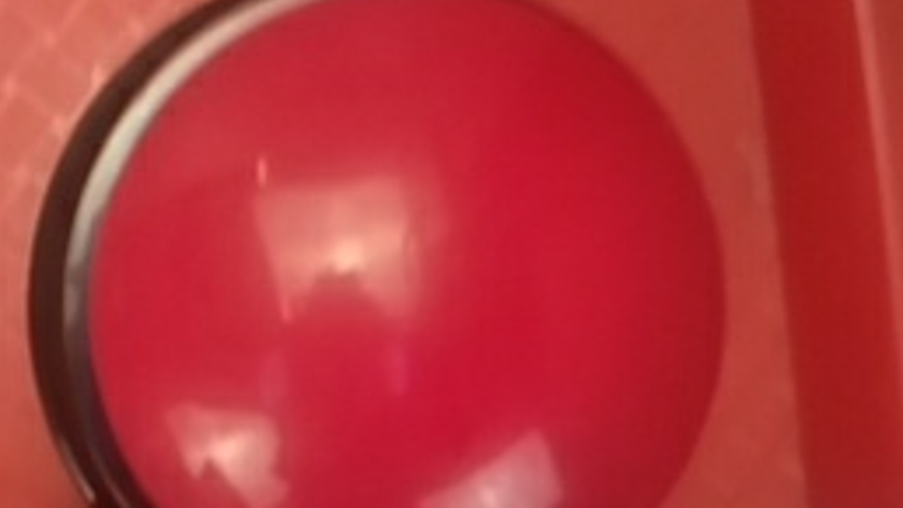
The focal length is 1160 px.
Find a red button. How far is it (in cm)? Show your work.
Location: (393, 296)
Endpoints: (61, 304), (722, 304)
Apparent size = 722 − 61 = 661 px
Physical size ≈ 7.3 cm
Depth = focal length × physical size ÷ apparent size = 1160 × 7.3 ÷ 661 = 12.8 cm
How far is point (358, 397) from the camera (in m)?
0.12
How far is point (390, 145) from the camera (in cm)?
11.9
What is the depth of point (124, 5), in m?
0.15
